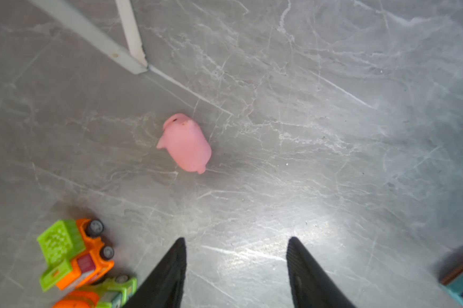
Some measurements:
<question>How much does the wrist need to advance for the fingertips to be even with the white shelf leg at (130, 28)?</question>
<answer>Around 12.0 cm</answer>
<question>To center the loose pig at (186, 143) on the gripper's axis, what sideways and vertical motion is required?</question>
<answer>3.7 cm to the left; 2.9 cm up</answer>
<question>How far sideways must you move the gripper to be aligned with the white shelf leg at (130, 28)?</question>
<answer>9.0 cm to the left</answer>
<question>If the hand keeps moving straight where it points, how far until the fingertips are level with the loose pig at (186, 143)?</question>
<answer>Around 6.0 cm</answer>
